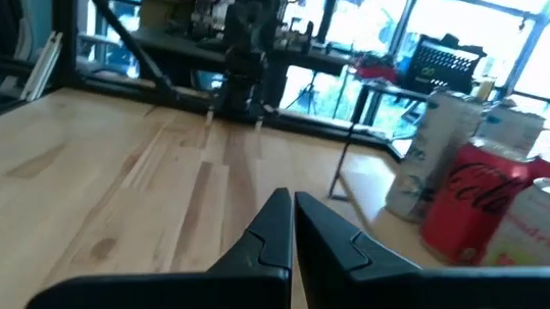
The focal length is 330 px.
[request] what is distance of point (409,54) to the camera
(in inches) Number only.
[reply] 91.5
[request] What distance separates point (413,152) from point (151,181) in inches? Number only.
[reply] 13.0
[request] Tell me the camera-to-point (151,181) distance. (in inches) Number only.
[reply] 17.1
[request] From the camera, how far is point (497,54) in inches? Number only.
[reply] 143.5
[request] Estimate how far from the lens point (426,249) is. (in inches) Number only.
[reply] 14.2
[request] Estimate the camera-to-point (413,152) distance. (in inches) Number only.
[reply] 15.2
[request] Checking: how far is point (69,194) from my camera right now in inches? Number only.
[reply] 14.5
